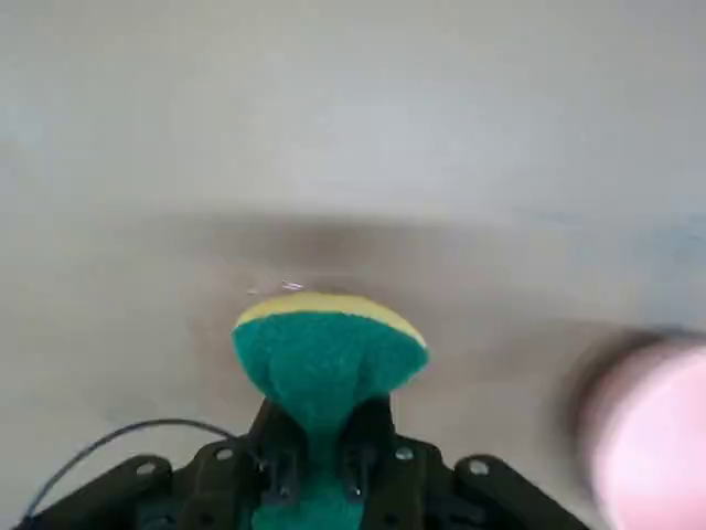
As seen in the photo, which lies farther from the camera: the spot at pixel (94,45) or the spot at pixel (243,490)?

The spot at pixel (94,45) is further.

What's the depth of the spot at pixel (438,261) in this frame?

0.259 m, roughly.

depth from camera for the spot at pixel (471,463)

Approximately 0.100 m.

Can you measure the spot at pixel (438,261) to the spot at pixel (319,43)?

Looks like 0.142 m.

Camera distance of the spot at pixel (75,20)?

That's 0.237 m.

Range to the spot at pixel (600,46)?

0.238 m from the camera.

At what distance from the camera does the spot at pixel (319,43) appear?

Looks like 0.238 m.

